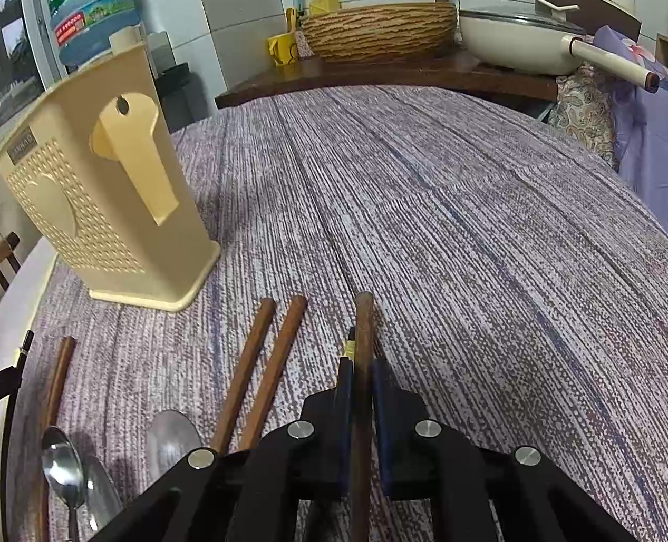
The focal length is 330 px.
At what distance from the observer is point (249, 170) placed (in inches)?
12.30

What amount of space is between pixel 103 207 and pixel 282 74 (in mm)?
762

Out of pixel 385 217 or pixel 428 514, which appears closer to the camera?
pixel 428 514

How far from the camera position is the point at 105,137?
16.8 centimetres

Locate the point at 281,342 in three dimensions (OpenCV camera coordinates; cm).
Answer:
(-2.7, 3.5, 15.8)

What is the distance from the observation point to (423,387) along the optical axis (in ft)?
0.429

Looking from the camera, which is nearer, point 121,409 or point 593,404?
point 593,404

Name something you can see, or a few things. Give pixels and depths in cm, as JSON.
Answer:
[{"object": "brown chopstick", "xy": [363, 323], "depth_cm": 14.7}]

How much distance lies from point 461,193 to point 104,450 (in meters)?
0.291

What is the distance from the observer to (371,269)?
0.185 meters

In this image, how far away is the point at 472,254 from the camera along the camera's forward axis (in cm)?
17.9

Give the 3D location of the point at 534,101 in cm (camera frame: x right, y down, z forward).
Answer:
(38.9, -34.4, 49.0)

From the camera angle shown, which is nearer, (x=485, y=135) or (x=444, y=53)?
(x=485, y=135)

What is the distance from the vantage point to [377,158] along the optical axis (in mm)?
277

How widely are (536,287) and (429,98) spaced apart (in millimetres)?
340

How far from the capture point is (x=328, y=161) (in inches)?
11.40

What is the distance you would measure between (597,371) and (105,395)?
27.7 cm

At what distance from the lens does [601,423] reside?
0.308ft
